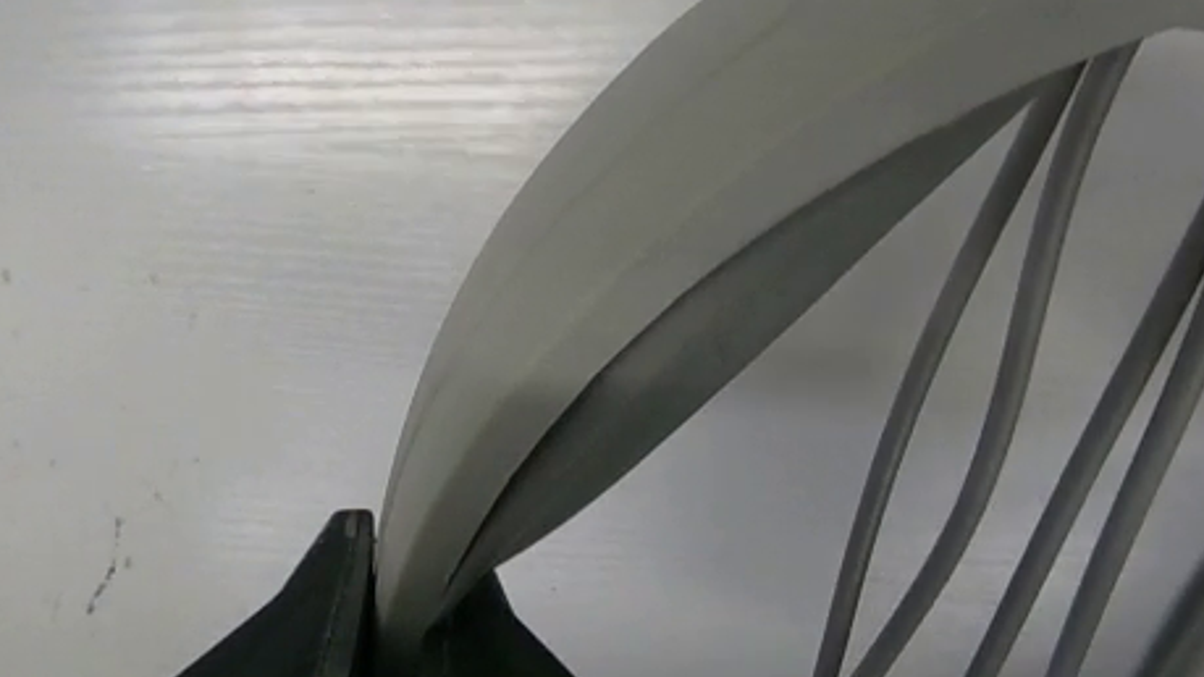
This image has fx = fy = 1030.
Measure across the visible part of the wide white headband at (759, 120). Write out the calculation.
Physical size ≈ 2.8 cm
Edge pixels: (683, 16), (859, 258)
Size in pixels = √((859 - 683)² + (258 - 16)²) = 299 px
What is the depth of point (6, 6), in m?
0.31
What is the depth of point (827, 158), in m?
0.08
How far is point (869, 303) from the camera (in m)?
0.29
